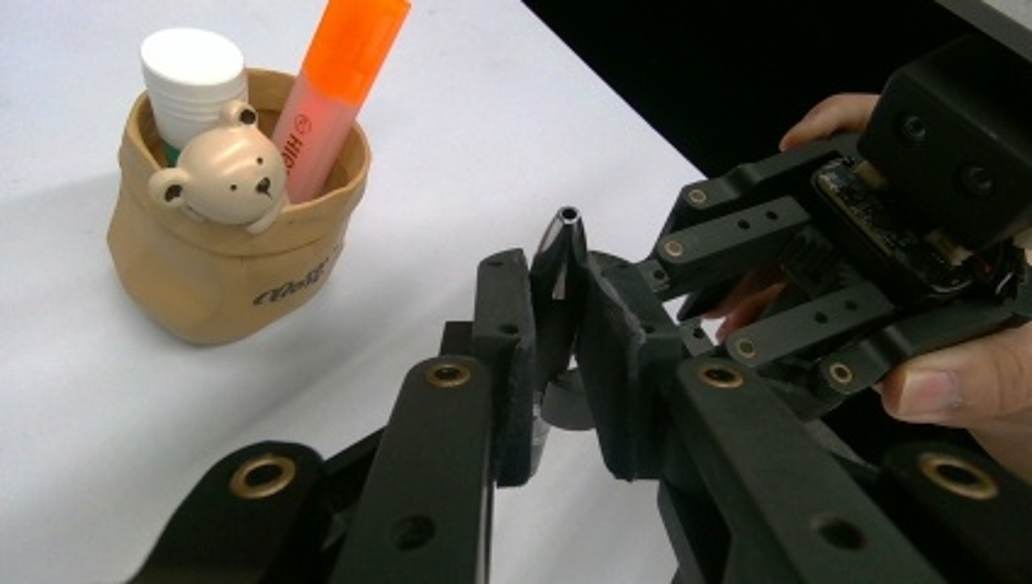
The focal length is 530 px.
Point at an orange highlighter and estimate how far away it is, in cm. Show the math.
Position in the image: (359, 25)
Edge pixels: (298, 76), (359, 106)
Apparent size = sqrt((359 - 298)^2 + (106 - 76)^2) = 68 px
Actual size: about 2.3 cm
Distance from the camera = focal length * actual size / apparent size = 530 * 2.3 / 68 = 17.9 cm
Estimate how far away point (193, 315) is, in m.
0.188
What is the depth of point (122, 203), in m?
0.179
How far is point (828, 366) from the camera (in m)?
0.127
